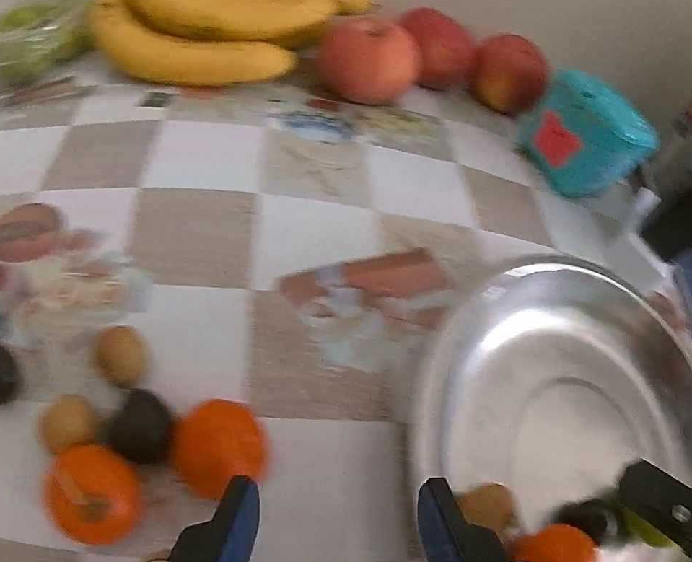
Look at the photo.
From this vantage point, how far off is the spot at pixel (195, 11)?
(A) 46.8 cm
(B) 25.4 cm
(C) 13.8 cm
B
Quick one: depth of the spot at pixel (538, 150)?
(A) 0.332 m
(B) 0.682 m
A
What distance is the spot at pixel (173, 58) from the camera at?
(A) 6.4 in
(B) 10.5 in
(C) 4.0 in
B
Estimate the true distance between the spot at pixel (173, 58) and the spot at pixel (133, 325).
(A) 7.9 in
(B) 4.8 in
A
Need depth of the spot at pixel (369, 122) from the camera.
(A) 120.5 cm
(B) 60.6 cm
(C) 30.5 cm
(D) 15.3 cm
C
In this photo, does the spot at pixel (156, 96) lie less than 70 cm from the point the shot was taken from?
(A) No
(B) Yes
B
